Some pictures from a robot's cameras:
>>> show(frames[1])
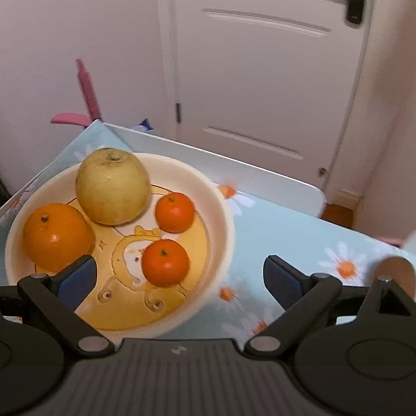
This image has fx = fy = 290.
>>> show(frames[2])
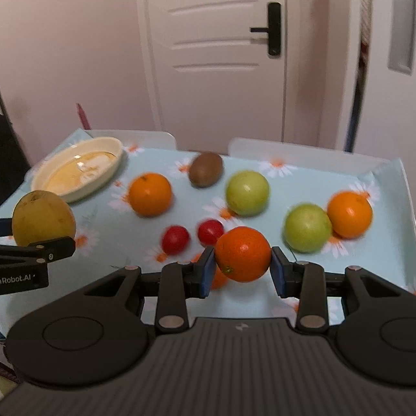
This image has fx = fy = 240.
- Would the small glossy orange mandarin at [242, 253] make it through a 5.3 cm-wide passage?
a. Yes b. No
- a. Yes
